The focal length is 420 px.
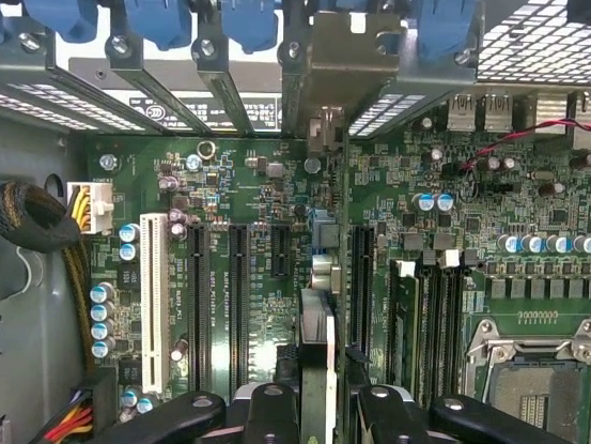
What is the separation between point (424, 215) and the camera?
214 mm

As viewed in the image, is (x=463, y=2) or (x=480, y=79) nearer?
(x=463, y=2)

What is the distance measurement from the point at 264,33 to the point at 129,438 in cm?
8.9

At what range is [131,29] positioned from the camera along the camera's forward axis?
0.315 feet

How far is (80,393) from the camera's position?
19.1 cm

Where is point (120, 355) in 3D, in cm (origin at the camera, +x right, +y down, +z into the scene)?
(-8.8, 6.7, 20.9)

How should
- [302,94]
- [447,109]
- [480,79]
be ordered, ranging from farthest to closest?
[447,109] → [480,79] → [302,94]

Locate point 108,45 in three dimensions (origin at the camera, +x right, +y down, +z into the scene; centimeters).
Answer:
(-4.4, -4.1, 9.8)

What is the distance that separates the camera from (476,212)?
0.214 metres

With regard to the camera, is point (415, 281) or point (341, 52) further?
point (415, 281)

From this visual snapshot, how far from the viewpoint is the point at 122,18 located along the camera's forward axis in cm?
9.5

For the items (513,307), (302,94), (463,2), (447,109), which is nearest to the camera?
(463,2)

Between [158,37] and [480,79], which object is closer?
[158,37]

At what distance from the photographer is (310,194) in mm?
211

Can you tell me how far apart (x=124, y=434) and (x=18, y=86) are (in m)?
0.094

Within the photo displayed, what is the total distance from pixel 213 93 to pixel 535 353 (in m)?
0.207

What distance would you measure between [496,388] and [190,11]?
0.224 metres

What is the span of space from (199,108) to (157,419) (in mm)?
104

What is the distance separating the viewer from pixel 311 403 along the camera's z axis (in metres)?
0.128

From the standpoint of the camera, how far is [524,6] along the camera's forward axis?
0.330 feet

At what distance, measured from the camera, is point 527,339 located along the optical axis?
0.218 meters

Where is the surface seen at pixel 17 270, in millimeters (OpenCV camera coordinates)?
(-109, 19, 164)

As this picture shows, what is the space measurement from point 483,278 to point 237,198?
133 mm
